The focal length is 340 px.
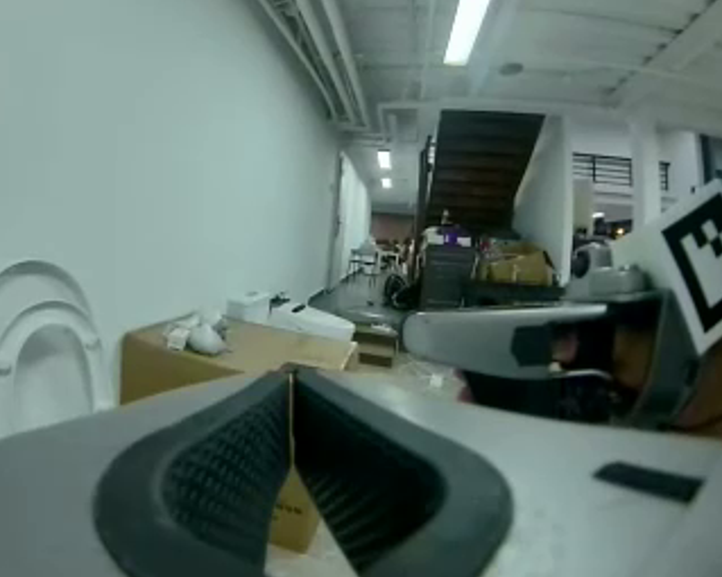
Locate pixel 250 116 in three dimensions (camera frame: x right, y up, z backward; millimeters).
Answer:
(-678, 1069, -1872)

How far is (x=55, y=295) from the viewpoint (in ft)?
2.130

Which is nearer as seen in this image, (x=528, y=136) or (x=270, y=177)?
(x=270, y=177)

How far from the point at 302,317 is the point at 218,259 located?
951 millimetres

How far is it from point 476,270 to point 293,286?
6.205 ft

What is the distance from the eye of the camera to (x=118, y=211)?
1007 millimetres

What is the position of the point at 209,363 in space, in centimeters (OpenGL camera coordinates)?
(-49.5, -27.0, -109.8)

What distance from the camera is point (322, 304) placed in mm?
4287

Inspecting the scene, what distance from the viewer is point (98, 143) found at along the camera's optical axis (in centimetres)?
83.6

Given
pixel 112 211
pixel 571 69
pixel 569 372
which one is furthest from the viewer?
pixel 571 69

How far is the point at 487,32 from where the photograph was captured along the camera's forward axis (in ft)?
7.074

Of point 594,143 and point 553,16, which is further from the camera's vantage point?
point 594,143

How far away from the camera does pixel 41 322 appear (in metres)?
0.548

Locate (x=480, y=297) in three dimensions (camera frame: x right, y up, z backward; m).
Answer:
(1.105, -0.105, -3.233)

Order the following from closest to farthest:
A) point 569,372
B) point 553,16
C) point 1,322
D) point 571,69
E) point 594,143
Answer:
point 569,372
point 1,322
point 553,16
point 571,69
point 594,143

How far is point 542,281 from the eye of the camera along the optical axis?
131.95 inches

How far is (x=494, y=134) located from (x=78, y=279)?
14.450 feet

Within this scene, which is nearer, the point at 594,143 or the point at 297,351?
the point at 297,351

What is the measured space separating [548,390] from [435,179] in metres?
4.894

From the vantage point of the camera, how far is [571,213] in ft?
11.520

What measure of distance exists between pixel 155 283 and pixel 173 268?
0.140 meters

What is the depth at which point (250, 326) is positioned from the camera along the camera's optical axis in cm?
163.9

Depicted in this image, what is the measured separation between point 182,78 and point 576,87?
3825mm
